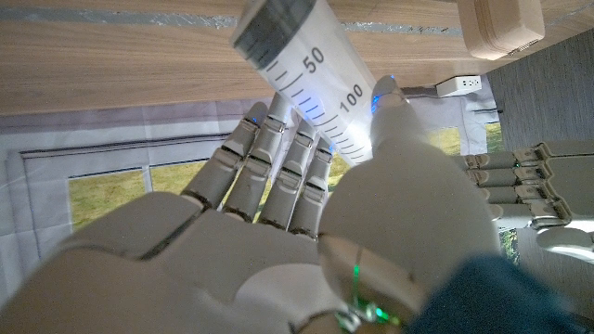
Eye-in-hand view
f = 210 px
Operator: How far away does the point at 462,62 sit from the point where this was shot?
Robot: 589 mm
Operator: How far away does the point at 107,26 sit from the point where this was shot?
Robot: 232 mm
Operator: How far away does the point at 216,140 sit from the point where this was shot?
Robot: 490 mm
